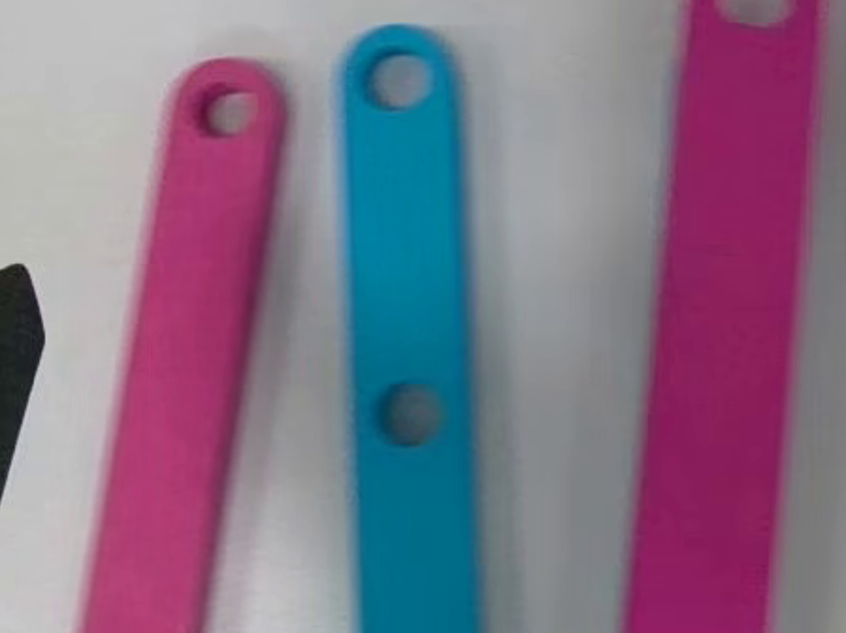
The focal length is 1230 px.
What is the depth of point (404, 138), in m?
0.186
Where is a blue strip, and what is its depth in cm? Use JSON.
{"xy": [419, 530], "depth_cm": 18.0}
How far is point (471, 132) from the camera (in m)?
0.190
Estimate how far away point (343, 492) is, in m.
0.188
